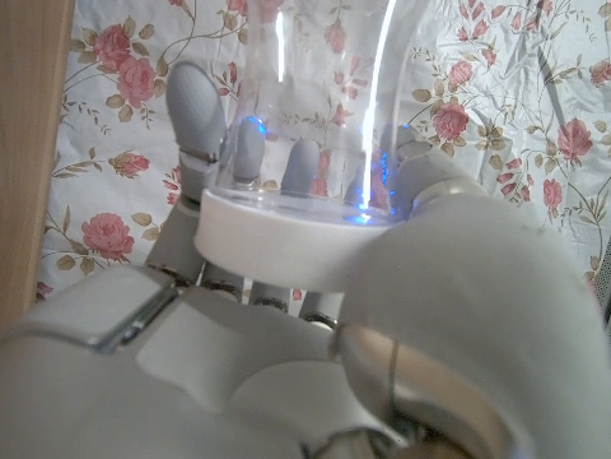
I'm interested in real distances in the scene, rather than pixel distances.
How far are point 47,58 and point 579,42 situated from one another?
0.730 metres

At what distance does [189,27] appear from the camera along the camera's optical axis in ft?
1.294

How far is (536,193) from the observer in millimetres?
464

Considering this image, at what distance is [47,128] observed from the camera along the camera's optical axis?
1.115 feet

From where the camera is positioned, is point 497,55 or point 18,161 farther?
point 497,55

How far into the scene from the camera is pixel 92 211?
14.98 inches

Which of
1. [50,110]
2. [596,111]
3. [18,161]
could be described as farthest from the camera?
[596,111]

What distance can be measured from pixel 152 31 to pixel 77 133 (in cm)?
16.6

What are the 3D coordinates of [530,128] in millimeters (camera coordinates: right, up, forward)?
(350, 145, 458)

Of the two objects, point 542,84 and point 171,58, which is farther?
point 542,84

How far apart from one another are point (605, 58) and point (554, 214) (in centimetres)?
22.9

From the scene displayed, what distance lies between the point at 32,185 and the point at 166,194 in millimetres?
146

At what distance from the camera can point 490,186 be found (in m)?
0.449

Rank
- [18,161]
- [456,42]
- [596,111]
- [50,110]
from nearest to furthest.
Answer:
[18,161] → [50,110] → [456,42] → [596,111]

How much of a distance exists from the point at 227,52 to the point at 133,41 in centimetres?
12.9

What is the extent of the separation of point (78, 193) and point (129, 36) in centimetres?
21.1

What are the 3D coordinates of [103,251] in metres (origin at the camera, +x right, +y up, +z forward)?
(-0.283, -0.029, 0.387)

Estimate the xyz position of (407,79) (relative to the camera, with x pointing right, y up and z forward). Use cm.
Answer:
(14.8, 20.0, 42.4)

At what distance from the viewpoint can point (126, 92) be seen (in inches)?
15.57

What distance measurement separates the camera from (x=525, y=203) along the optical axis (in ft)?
1.495

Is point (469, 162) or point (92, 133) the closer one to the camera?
point (92, 133)

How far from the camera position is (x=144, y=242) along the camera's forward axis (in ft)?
1.294

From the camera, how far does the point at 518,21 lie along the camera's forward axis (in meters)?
0.438
